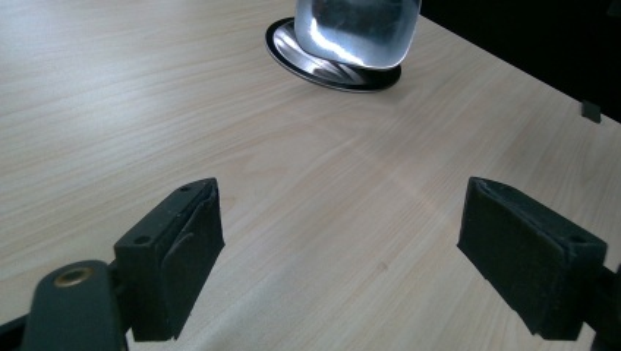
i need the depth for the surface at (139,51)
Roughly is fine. About 0.27m.
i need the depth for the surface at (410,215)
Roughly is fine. About 0.21m.
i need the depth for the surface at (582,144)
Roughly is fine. About 0.33m.
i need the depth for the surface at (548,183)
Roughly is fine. About 0.27m.
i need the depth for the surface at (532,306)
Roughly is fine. About 0.07m.
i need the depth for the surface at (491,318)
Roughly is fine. About 0.17m.
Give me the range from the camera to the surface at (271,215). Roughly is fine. It's about 0.19m away.
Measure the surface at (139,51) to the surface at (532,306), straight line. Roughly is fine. Straight line: 0.30m.
